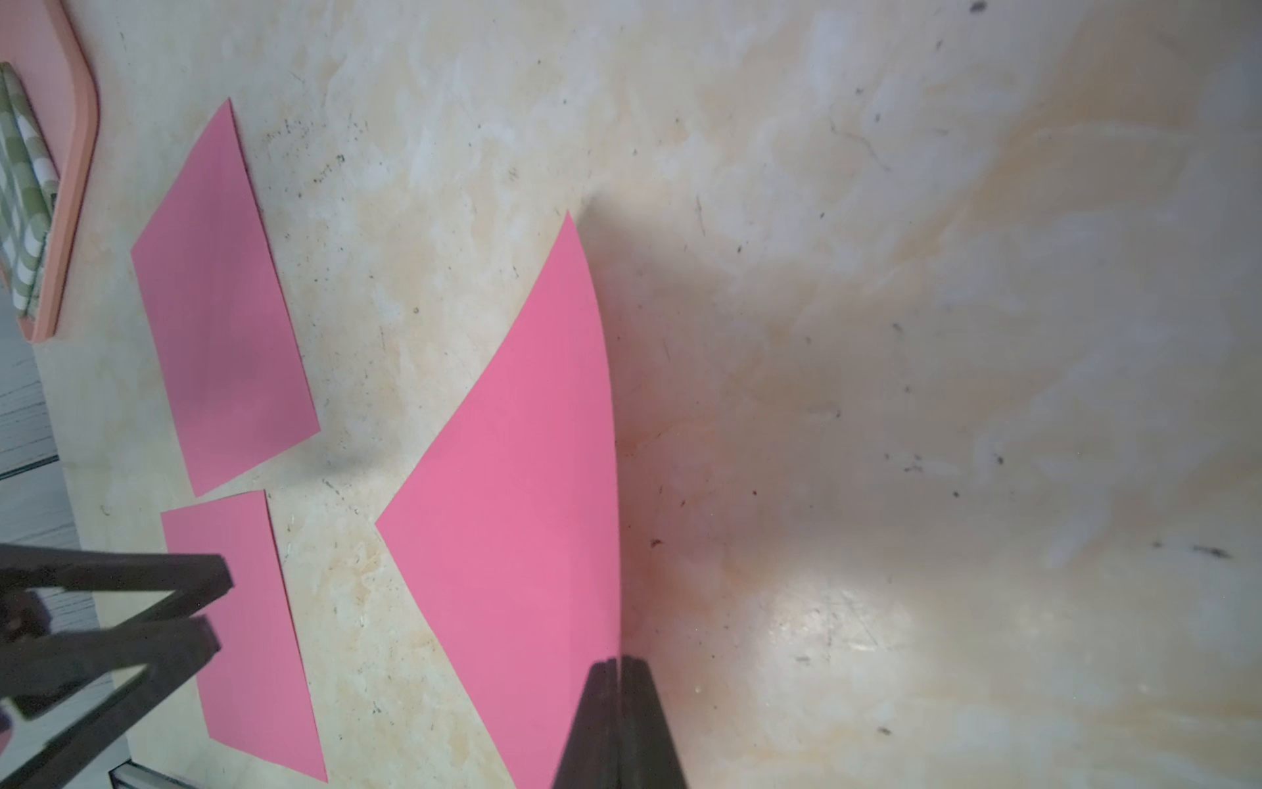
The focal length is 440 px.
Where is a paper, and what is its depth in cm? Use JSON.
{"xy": [243, 409], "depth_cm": 28.8}
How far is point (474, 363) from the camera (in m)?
0.190
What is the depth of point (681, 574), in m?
0.156
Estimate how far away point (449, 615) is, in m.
0.216
